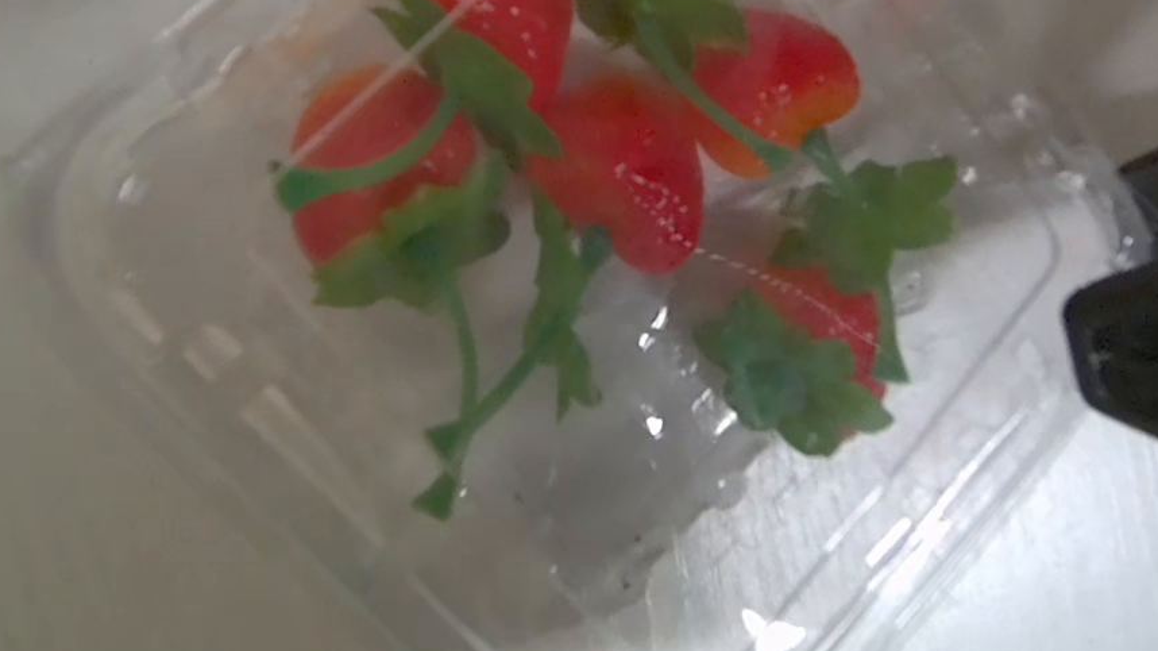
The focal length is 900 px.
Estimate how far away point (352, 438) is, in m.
0.127
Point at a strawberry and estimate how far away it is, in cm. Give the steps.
Position in the image: (628, 174)
Endpoints: (549, 107), (702, 218)
Apparent size = sqrt((702 - 549)**2 + (218 - 107)**2) = 189 px
Actual size ~ 2.5 cm
Distance = focal length * actual size / apparent size = 900 * 2.5 / 189 = 11.9 cm
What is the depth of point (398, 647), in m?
0.134
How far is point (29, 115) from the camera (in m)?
0.121
